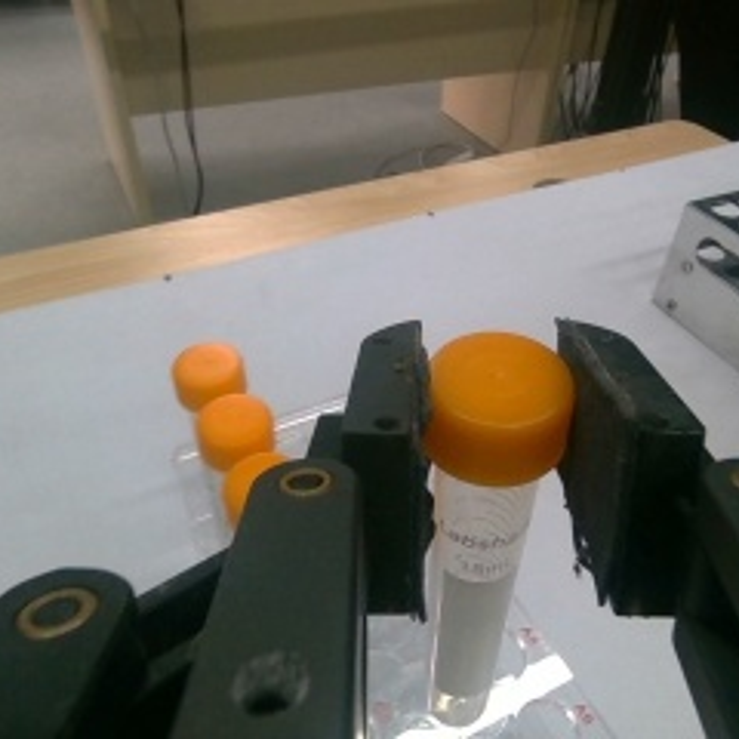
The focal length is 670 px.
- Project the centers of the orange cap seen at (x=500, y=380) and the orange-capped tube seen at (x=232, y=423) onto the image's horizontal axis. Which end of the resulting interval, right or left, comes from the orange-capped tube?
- left
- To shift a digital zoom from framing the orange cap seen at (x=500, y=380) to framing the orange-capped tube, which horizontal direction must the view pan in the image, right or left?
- left
